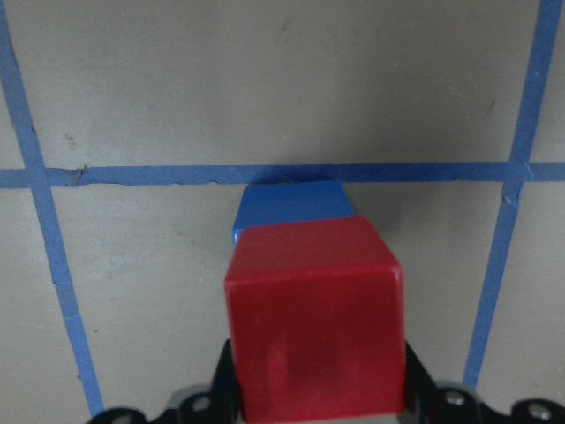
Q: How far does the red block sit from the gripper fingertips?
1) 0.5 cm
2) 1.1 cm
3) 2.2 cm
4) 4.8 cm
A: 4) 4.8 cm
